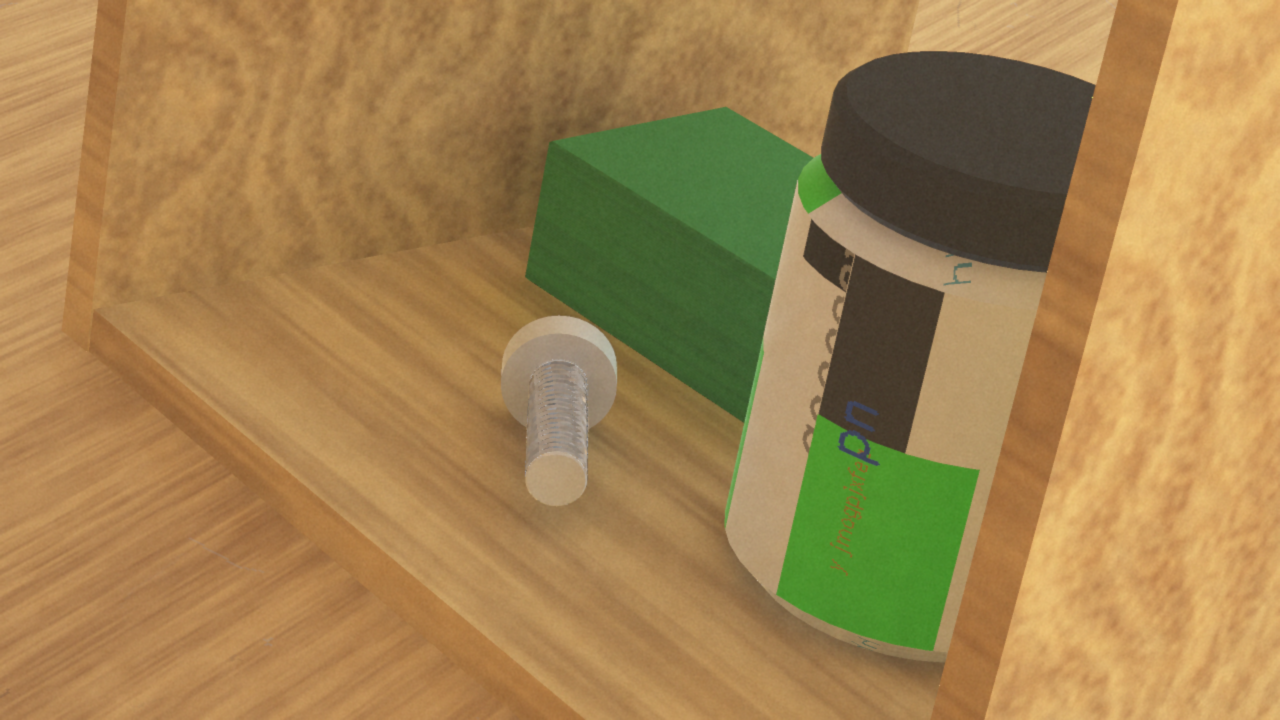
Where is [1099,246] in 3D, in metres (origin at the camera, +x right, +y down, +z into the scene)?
(0.064, -0.016, 0.457)

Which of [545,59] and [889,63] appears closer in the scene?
[889,63]

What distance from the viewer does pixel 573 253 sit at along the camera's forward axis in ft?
2.300

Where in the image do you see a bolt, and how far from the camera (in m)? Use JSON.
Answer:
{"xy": [558, 400], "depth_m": 0.631}

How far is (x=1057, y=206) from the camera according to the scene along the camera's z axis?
0.558 m

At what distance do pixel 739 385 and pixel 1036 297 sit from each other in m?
0.118

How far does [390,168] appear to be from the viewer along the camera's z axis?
0.702 m

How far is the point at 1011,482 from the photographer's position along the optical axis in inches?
18.81

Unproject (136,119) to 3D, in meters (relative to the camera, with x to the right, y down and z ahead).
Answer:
(-0.099, -0.047, 0.651)

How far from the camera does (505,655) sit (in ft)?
1.903

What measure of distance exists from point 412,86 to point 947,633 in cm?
18.0

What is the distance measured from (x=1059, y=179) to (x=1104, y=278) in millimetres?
109

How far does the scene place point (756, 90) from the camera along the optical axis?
767mm

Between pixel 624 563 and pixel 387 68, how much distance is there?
0.133m

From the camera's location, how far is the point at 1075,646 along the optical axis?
0.498 meters

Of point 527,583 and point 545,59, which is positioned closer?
point 527,583

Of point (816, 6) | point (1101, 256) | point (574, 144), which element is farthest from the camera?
point (816, 6)

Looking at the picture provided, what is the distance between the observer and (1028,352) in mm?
471
